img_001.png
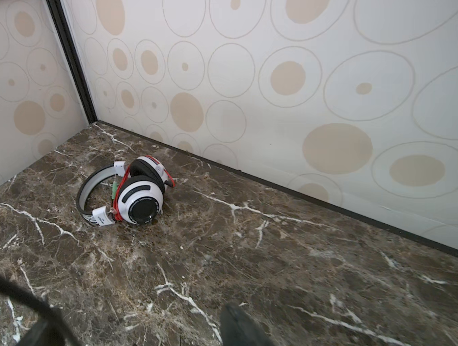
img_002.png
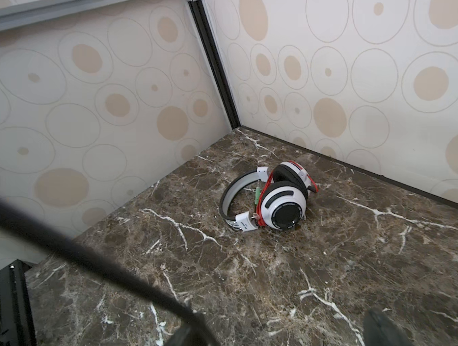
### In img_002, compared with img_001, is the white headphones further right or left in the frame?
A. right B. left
A.

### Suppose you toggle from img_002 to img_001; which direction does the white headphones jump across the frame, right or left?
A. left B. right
A.

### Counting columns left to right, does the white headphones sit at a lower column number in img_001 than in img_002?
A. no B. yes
B.

